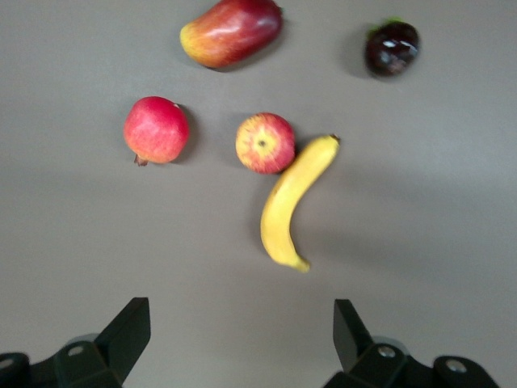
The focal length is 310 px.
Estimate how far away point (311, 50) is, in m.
0.397
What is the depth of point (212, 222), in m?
0.449
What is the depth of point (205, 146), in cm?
42.8
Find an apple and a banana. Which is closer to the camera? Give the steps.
Apple: at (265, 144), depth ≈ 36.2 cm
Banana: at (292, 202), depth ≈ 40.1 cm
Comparison: 36.2 < 40.1
Closer: apple
